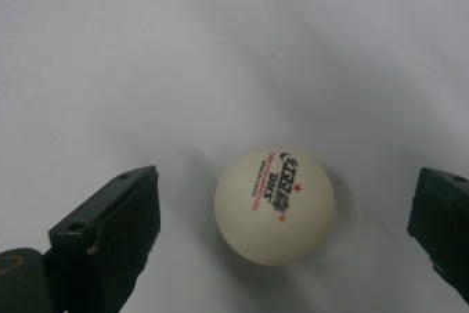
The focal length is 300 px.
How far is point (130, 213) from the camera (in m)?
0.07
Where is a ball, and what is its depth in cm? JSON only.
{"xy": [273, 197], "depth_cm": 8.3}
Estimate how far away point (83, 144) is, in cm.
12.5
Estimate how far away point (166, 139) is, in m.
0.12
